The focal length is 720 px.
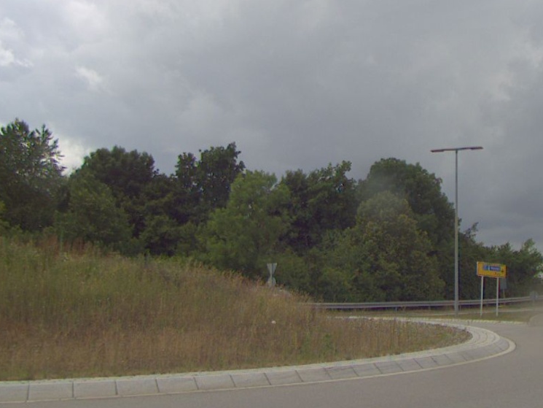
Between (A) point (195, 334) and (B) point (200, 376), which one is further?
(A) point (195, 334)

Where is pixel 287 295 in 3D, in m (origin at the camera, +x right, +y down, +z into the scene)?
(0.41, 2.24, 18.24)

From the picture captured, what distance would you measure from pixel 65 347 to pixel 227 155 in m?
55.3

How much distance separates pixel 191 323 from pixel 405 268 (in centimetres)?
3741

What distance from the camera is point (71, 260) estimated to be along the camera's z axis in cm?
1854

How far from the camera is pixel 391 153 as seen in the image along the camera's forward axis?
69.1m

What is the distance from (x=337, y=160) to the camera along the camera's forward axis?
212 ft

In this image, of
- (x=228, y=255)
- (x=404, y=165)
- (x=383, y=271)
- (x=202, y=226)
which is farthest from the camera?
(x=404, y=165)

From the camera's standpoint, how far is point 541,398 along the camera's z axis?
845cm

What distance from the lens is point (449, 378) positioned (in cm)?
992

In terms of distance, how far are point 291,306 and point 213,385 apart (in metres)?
9.45

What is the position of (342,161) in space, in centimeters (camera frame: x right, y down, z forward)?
(649, -366, 6524)

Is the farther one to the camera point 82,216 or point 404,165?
point 404,165

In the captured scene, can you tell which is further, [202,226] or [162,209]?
[162,209]

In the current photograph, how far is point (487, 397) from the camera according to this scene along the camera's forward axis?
27.6 feet

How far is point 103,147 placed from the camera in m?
66.1

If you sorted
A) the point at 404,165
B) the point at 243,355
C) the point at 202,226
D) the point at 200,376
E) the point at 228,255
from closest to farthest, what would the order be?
the point at 200,376
the point at 243,355
the point at 228,255
the point at 202,226
the point at 404,165

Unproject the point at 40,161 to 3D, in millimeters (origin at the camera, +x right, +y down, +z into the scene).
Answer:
(-20576, -3561, 65347)

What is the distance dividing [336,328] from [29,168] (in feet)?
171

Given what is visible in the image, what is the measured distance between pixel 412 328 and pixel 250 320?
4.99 m

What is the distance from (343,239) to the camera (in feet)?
171

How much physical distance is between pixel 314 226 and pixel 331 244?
497 inches

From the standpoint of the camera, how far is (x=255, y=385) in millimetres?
9217
